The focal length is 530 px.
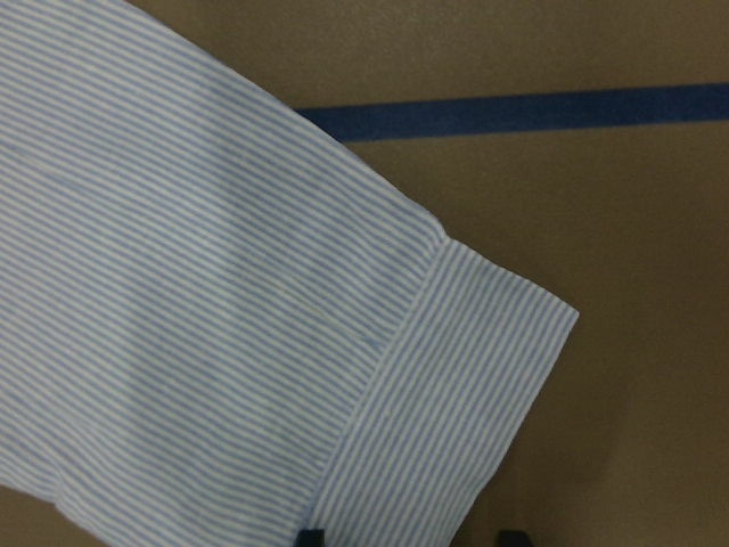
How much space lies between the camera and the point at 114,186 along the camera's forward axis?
0.151 m

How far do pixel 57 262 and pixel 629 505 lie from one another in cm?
17.9

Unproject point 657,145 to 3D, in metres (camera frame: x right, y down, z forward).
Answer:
(0.080, -0.035, 0.144)

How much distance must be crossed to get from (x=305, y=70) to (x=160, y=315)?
0.081 m

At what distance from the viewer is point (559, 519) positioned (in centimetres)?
15.2

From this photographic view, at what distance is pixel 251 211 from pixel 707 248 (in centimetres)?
12.7

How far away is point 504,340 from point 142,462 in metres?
0.107

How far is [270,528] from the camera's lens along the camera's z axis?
14.7 centimetres

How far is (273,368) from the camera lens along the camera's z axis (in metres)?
0.150

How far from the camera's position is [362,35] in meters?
0.146

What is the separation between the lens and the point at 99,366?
0.151m

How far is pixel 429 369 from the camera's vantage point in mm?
147

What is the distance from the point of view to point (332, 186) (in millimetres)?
148

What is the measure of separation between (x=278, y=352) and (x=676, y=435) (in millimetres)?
115

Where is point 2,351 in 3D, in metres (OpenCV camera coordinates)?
(-0.106, 0.023, 0.153)

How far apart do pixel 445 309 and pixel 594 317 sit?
0.042 m

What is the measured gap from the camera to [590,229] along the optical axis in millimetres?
146

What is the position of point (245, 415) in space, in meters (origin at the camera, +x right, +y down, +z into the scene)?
(-0.034, 0.041, 0.149)
